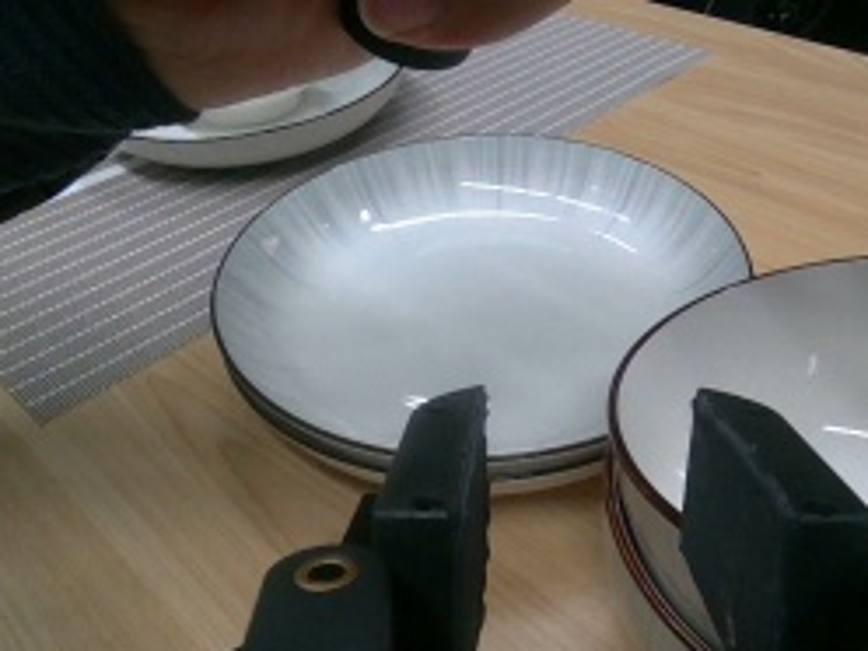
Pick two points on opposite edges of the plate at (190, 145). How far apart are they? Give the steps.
Physical span ≈ 12.1 cm
Opposite edges: (158, 162), (392, 90)
Span in pixels = √((392 - 158)² + (162 - 90)²) = 245 px
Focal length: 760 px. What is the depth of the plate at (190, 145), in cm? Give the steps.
Depth = focal length × physical span / span in pixels = 760 × 12.1 / 245 = 37.5 cm
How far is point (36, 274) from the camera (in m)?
0.330
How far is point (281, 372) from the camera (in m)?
0.249
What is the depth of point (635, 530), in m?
0.141
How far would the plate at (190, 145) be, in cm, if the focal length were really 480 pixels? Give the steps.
Depth = focal length × physical span / span in pixels = 480 × 12.1 / 245 = 23.7 cm
